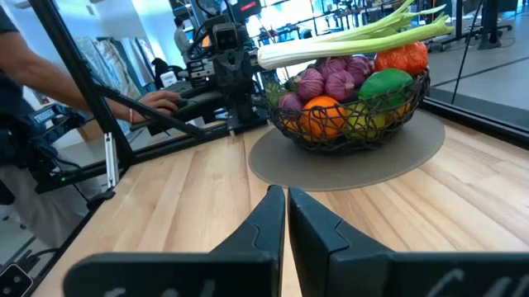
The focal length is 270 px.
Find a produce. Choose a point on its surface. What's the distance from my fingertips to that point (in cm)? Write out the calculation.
Where the fingertips would meet: at (288, 196), depth ≈ 10.9 cm
Produce: at (340, 81), depth ≈ 42.8 cm
Ahead = object depth − fingertip depth = 42.8 − 10.9 = 31.9 cm
Right of the fingertips ≈ 11.6 cm
Down from the fingertips ≈ -13.0 cm
Straight-line distance = √(ahead² + right² + down²) = √(31.9² + 11.6² + (-13.0)²) = 36.3 cm
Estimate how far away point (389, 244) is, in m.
0.291
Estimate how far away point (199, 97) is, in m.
1.027
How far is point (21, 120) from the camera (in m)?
0.711
